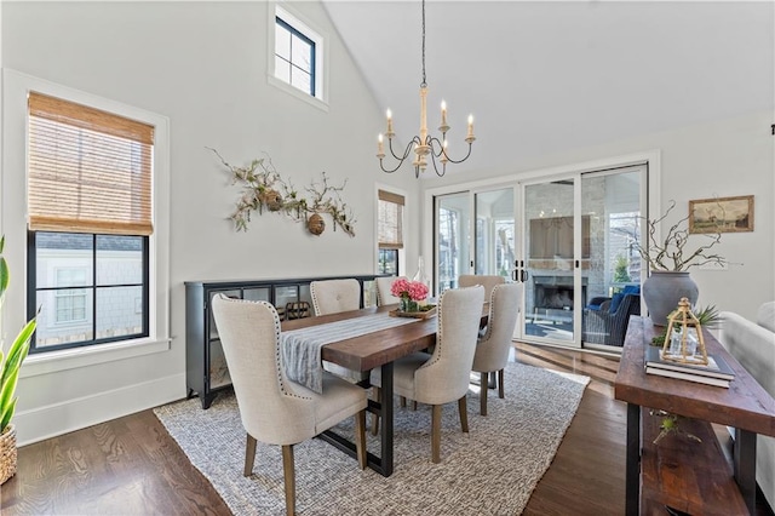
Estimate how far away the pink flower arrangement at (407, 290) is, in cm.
248.2
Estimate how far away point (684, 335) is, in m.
1.392
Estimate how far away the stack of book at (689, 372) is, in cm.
125.5
